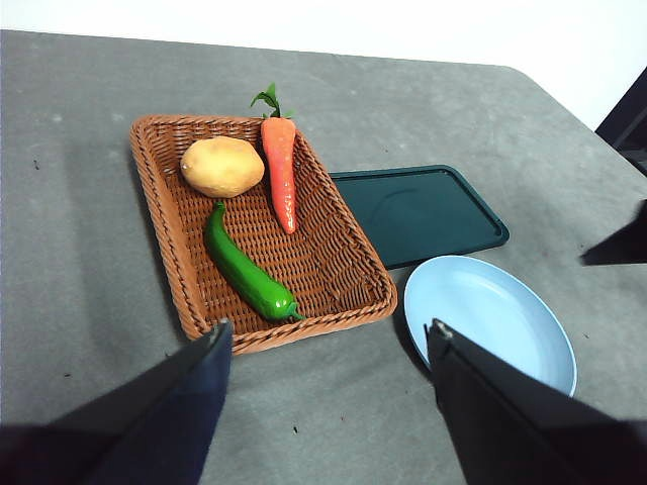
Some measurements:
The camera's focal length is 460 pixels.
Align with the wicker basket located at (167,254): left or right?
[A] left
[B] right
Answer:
A
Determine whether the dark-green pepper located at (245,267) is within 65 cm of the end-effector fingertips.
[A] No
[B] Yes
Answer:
B
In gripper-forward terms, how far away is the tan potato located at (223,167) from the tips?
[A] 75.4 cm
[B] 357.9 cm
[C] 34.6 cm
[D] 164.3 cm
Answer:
C
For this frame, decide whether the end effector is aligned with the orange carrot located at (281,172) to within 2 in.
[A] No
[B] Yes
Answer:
A
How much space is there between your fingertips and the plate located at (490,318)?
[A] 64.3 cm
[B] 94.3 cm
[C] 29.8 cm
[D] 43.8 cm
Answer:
D
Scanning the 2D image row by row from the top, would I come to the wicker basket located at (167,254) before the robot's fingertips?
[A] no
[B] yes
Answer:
B
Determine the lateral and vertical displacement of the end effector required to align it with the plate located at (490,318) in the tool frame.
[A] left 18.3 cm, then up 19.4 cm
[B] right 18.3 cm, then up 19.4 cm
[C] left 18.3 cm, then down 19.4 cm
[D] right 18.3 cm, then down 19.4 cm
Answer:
D
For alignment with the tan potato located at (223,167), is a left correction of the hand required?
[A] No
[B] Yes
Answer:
B
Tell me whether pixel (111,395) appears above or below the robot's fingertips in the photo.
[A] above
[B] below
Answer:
B
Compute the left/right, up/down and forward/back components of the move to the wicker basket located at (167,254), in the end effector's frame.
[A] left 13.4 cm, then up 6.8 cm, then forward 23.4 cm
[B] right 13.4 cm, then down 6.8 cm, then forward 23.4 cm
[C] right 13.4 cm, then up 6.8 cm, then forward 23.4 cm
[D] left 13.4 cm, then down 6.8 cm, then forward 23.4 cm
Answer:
D
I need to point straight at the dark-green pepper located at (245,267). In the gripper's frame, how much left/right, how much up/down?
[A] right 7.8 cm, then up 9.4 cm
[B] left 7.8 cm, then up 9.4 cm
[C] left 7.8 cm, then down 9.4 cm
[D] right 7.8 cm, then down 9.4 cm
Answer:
C
